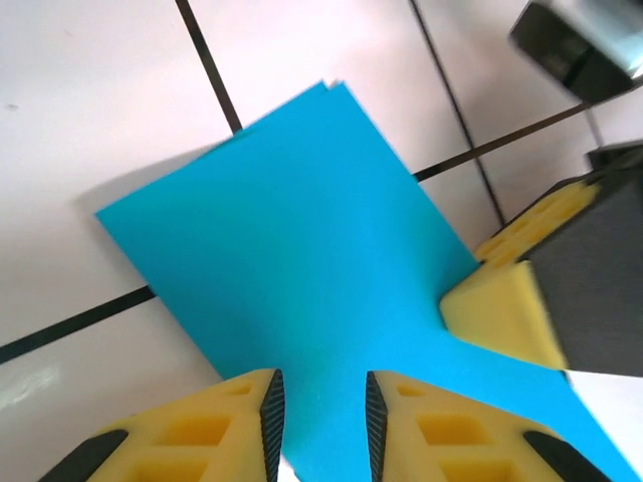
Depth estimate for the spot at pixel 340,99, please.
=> 0.143 m, roughly.
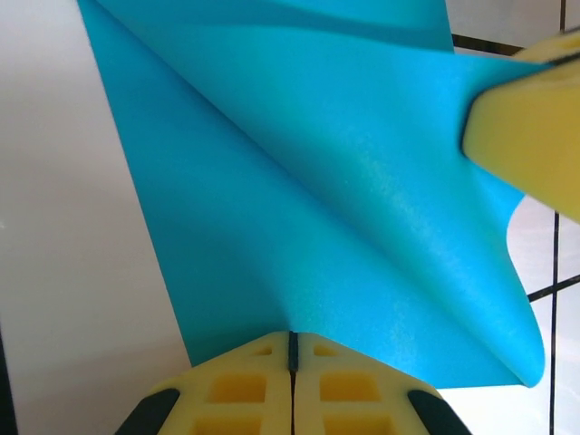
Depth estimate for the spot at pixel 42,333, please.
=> 0.069 m, roughly.
